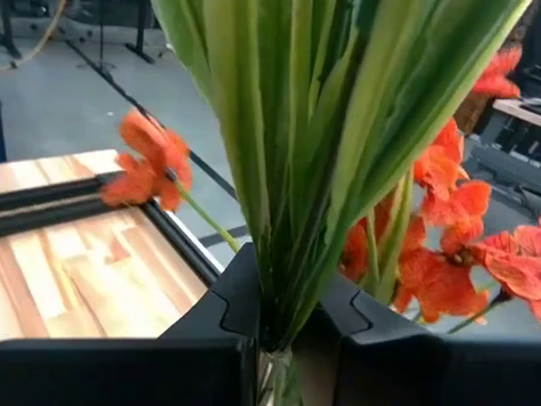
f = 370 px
point (170, 67) depth (from camera) ... 4.07 metres.
closest to lens, point (5, 100) or point (161, 233) ... Point (161, 233).
more distant: point (82, 110) or point (417, 243) ... Point (82, 110).
depth to point (525, 162) ... 2.52 metres.
